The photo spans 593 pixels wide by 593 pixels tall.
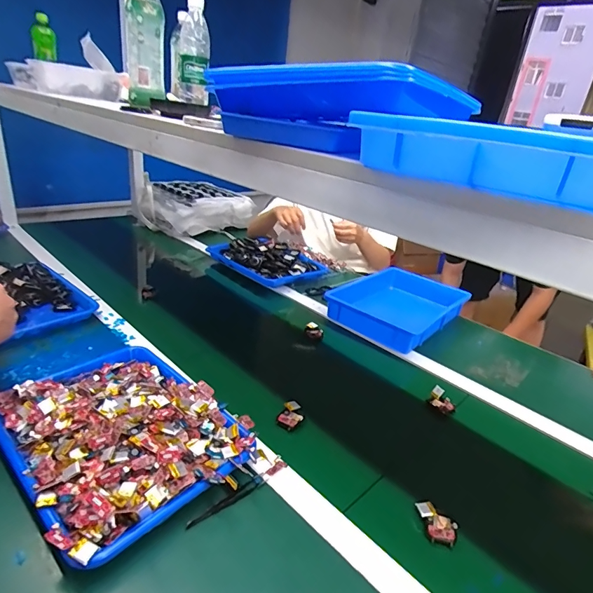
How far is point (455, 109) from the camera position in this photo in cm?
56.3

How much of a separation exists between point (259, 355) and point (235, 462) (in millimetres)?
1699

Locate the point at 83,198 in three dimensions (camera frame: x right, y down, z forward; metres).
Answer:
(-0.972, -0.447, 1.857)

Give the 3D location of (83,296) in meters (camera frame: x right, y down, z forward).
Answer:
(-0.467, 0.001, 0.893)

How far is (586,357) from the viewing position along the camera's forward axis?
6.790ft

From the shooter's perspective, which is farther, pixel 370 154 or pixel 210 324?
pixel 210 324

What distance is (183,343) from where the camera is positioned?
183.3 centimetres

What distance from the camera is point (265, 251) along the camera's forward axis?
119.9cm

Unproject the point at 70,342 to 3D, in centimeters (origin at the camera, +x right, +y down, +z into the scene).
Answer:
(-43.7, 8.9, 78.6)

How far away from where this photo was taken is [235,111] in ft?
1.53

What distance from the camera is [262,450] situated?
580mm

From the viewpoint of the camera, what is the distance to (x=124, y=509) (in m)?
0.43

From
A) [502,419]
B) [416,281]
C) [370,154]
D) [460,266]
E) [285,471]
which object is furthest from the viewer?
[460,266]

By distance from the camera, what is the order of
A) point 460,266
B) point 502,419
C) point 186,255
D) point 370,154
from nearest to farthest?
point 370,154 < point 502,419 < point 186,255 < point 460,266

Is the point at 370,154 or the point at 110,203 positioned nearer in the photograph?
the point at 370,154

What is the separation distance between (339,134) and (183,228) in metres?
1.01

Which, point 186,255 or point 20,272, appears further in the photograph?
point 186,255

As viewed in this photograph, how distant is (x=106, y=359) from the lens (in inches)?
27.08

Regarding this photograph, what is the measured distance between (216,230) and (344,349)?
726 mm

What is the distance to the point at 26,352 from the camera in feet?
2.43

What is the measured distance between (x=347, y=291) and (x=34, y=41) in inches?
43.04

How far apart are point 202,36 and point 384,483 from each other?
897 mm

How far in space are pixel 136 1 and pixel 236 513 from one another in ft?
2.49
